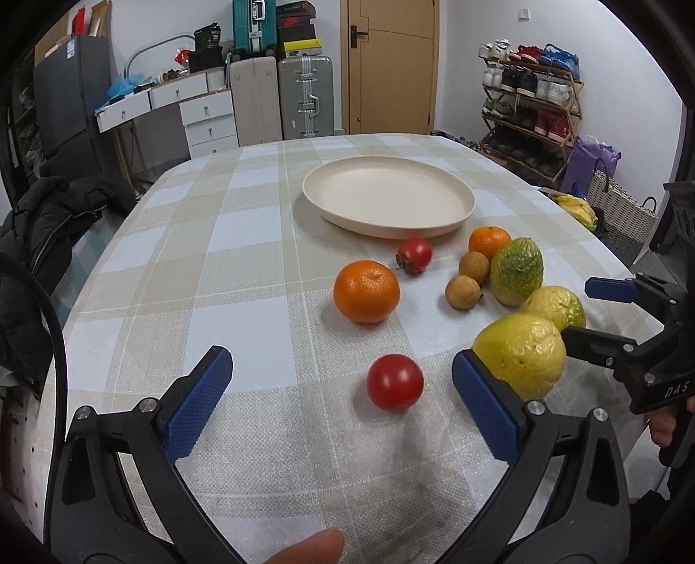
Work out how far the point at 220,481 is from the camera's viewpoint. about 111 millimeters
Any cloth in view? yes
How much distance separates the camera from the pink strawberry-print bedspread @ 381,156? no pink strawberry-print bedspread in view
Depth estimate for the point at 277,170, please. about 468 millimeters
